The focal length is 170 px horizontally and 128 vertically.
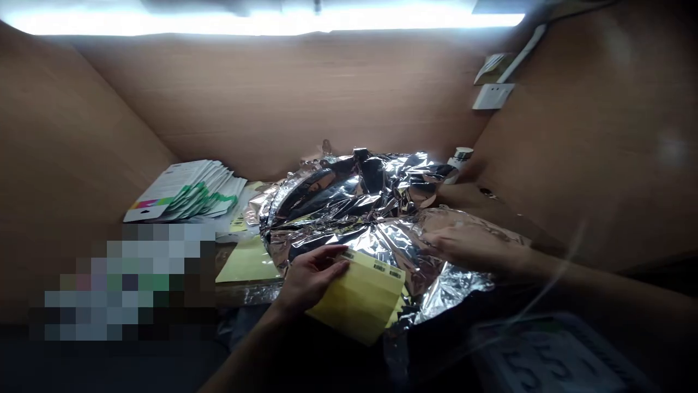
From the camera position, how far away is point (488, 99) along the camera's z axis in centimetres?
54.3

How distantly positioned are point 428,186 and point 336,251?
39.5 centimetres

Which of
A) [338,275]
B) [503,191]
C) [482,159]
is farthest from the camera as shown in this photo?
[482,159]

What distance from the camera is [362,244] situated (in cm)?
45.9

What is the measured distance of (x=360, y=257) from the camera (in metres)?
0.324

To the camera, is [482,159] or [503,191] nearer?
[503,191]

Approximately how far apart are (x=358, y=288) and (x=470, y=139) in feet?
2.511

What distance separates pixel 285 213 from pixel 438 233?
331 mm

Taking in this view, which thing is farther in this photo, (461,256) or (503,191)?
(503,191)

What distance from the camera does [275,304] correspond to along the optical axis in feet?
0.787

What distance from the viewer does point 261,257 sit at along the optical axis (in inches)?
17.18

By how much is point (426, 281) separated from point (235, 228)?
1.825 ft

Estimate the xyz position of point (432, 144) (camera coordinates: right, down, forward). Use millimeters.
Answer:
(304, -257, 656)

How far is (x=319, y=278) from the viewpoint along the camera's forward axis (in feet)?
0.855

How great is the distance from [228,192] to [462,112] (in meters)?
0.925

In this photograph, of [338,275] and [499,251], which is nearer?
[499,251]

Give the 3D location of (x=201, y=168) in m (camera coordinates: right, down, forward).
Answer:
(-0.503, -0.119, 0.567)

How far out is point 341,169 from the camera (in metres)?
0.511

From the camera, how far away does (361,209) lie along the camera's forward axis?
507 millimetres

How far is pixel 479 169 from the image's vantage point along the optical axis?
688 millimetres

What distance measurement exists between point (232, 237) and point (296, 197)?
26.3 centimetres

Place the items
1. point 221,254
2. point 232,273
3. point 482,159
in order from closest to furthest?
point 232,273 < point 221,254 < point 482,159

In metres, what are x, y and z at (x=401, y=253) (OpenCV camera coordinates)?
(0.122, 0.196, 0.433)
